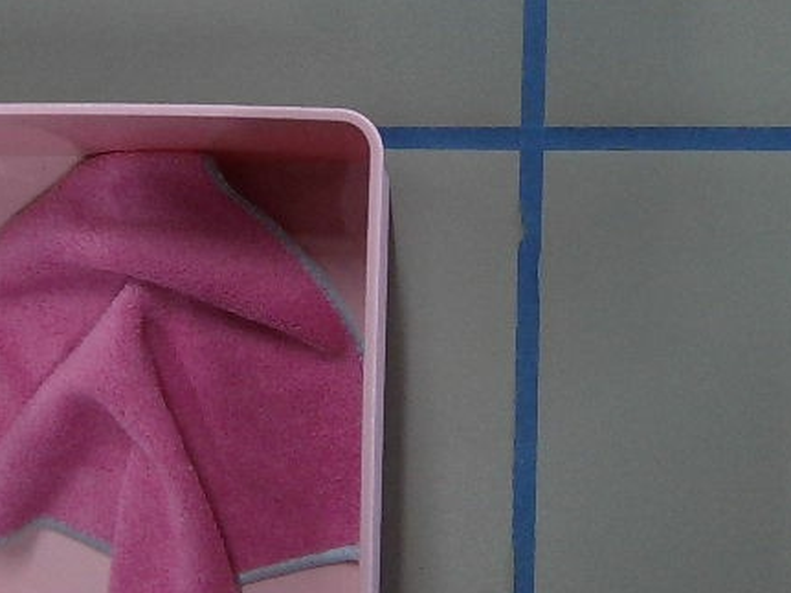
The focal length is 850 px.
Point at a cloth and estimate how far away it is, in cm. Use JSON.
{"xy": [138, 380], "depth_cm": 36.8}
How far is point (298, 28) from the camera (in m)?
0.40
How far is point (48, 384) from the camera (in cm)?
37.2
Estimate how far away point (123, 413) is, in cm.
36.5
